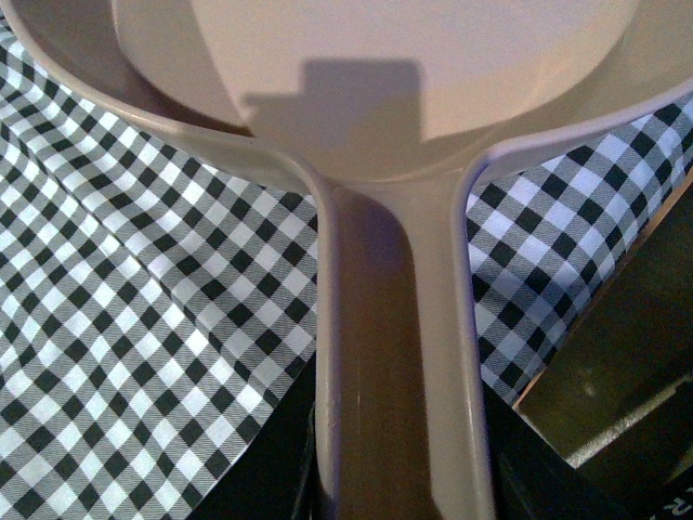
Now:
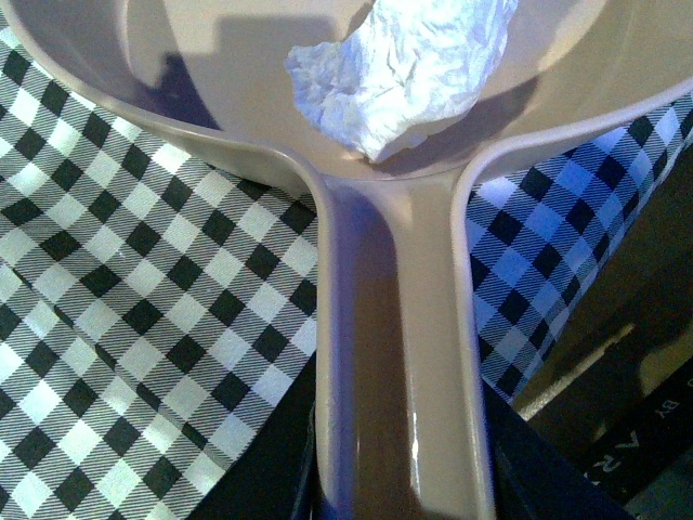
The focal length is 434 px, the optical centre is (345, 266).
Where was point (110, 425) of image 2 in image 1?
[217, 387]
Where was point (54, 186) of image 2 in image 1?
[186, 223]
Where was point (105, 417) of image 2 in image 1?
[214, 382]
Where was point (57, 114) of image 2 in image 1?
[190, 174]
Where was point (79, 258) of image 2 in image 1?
[201, 271]
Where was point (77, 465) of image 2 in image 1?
[194, 413]
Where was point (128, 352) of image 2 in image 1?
[231, 336]
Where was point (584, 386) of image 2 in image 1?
[653, 424]
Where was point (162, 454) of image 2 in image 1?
[251, 410]
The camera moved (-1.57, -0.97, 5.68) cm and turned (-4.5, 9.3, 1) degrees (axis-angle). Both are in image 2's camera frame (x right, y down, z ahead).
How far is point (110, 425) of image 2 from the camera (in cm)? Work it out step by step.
Same point in image 1: (217, 387)
Lens distortion: small
With the camera's turn undone = (217, 387) rotated by (4.5, -9.3, -1) degrees = (141, 360)
Parallax in y = 360 - 425 = -65 px
Pixels from centre = 360 - 266 = 94 px
Depth = (focal length * move down - pixels from centre * move ahead) / parallax = (434 * (-0.97) - 94 * 5.68) / (-65) = (-420.98 - 533.92) / (-65) = -954.9 / (-65) = 14.7 cm
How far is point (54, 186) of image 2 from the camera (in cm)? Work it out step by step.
Same point in image 1: (186, 223)
Lens distortion: small
With the camera's turn undone = (186, 223) rotated by (4.5, -9.3, -1) degrees = (97, 187)
Parallax in x = 97 - 54 = 43 px
Pixels from centre = 97 - 345 = -248 px
Depth = (focal length * move right - pixels from centre * move ahead) / parallax = (434 * (-1.57) - (-248) * 5.68) / 43 = (-681.38 - (-1408.64)) / 43 = 727.26 / 43 = 16.9 cm
